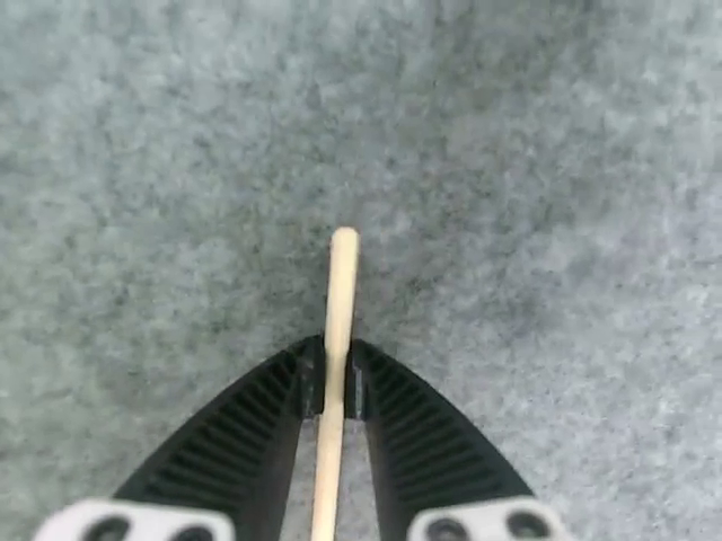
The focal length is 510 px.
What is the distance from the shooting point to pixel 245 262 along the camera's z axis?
5.16 inches

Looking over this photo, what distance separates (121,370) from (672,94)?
0.162 meters

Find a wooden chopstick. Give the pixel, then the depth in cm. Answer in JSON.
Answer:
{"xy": [343, 272], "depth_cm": 12.9}

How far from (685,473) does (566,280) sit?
0.267 feet

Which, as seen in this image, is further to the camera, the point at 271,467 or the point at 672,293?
the point at 672,293

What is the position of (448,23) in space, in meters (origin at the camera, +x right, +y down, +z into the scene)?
(0.022, -0.058, 0.124)

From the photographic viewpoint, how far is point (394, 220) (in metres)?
0.133

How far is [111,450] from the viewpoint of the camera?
0.137 metres

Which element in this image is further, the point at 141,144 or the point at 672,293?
the point at 672,293

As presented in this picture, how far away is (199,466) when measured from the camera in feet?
0.282

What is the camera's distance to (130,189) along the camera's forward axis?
12.4 cm

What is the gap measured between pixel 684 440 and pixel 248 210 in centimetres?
15.2

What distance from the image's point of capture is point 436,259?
0.136 m

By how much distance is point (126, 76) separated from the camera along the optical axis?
0.388 ft

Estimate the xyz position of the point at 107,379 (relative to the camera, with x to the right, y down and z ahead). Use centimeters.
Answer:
(-6.4, 2.9, 13.3)

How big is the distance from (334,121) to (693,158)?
3.92 inches

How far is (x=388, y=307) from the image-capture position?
0.138 m

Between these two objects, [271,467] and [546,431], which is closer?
[271,467]
